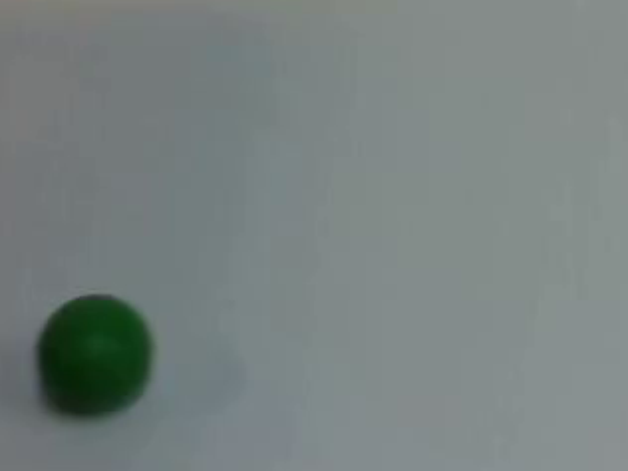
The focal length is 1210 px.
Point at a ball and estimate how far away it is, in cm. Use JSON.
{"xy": [94, 356], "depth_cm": 44.9}
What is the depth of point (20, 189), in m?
0.559
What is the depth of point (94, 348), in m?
0.449
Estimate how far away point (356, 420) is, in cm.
47.2
